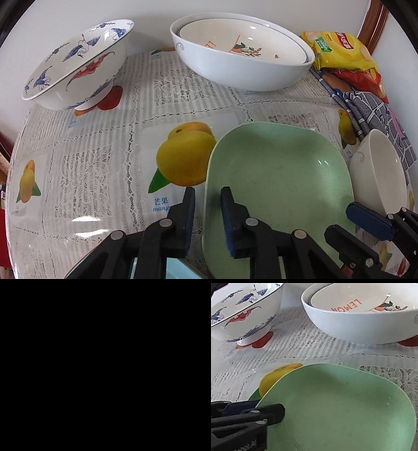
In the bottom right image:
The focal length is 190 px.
Need depth of the spot at pixel (275,412) from the camera. A rough figure will do. Answer: Its depth is about 7 inches.
dist the green plate at (343,432) to the blue-and-red patterned bowl at (247,315)? A rough figure will do. Answer: roughly 9 inches
How far off is the green plate at (343,432) from whoever took this picture? A rough figure will do. Answer: Estimated at 6 inches.
What depth does the camera see the blue-and-red patterned bowl at (247,315) at? A rough figure will do. Answer: It's roughly 11 inches from the lens.
What's the depth to the large white bowl at (373,324)? A rough figure will do. Answer: I'd say 7 inches.
The spot at pixel (402,286) is how far from the spot at pixel (371,323)? A rough figure will do. Answer: Somewhere around 6 inches.
Which is further into the scene, the spot at pixel (271,364) or the spot at pixel (363,316)? Answer: The spot at pixel (271,364) is further away.
Checking: how far is the spot at pixel (372,361) from the spot at pixel (363,316)? A rough figure will do. Answer: Approximately 2 inches.
